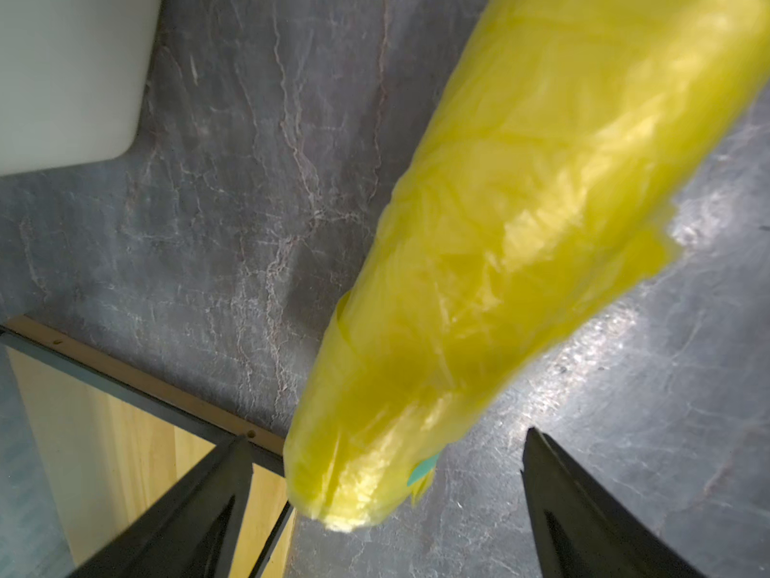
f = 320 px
Q1. Which ways, and how much each, should the gripper shift so its fingertips land on the outermost yellow roll near (592, 99)? Round it. Use a full sentence.
A1. I can touch the outermost yellow roll near (592, 99) with my fingertips by moving 4 centimeters to the right, 9 centimeters up and 0 centimeters forward.

